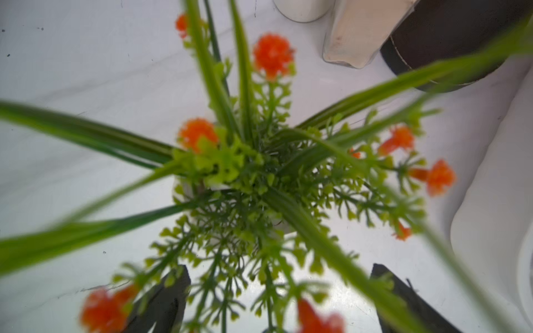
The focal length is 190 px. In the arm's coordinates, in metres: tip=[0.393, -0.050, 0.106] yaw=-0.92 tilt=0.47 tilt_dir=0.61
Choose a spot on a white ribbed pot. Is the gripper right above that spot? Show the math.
White ribbed pot: pixel (302, 10)
Where the gripper would land: (274, 272)
Error right in the picture ≈ 0.028 m
Error up in the picture ≈ 0.181 m
Picture right, in the arm's axes = (cos(yaw), sin(yaw)) = (cos(-0.92), sin(-0.92)) = (0.606, -0.796)
Picture up, in the arm's axes = (-sin(yaw), cos(yaw)) = (0.796, 0.606)
Move = error right × picture right + error up × picture up = 0.028 × (0.606, -0.796) + 0.181 × (0.796, 0.606) = (0.161, 0.087) m
Goal = tip + move = (0.393, -0.050) + (0.161, 0.087) = (0.554, 0.037) m
Length of the move = √(0.161² + 0.087²) = 0.183 m
Lined up (within 0.02 m)? 0.183 ≥ 0.02, so no
